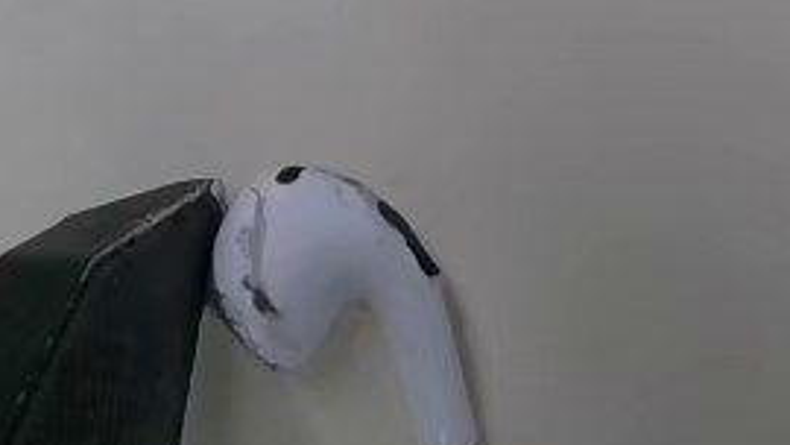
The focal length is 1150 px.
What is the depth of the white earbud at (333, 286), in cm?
10.9
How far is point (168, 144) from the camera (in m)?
0.113
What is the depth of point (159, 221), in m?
0.088
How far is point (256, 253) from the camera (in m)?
0.107
